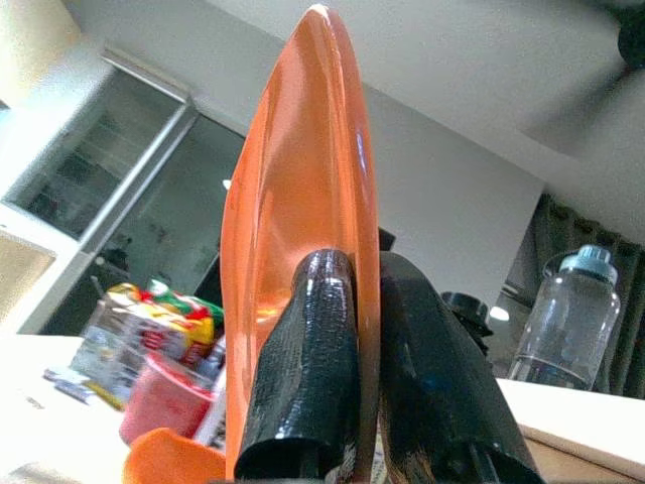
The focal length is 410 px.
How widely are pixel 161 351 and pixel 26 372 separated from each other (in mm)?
149

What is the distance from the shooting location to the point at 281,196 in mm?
160

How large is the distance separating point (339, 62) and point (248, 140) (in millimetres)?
116

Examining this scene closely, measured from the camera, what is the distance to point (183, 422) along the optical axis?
0.443m

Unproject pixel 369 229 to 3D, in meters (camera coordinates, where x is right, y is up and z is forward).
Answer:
(0.009, 0.002, 0.080)

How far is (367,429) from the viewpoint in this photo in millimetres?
65

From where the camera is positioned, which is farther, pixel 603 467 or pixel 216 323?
pixel 216 323

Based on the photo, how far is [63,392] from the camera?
484mm

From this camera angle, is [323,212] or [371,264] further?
[323,212]

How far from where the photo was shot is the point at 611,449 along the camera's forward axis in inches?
9.69

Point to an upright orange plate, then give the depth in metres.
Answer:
(302,222), 0.146 metres

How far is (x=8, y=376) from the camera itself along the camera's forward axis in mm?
443

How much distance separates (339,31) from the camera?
11.4 centimetres

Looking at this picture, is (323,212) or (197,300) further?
(197,300)

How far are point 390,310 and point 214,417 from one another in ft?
1.362

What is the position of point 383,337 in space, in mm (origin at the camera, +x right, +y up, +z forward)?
(10, -17, 68)

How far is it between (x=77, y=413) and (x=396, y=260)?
1.651ft

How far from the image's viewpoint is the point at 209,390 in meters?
0.476
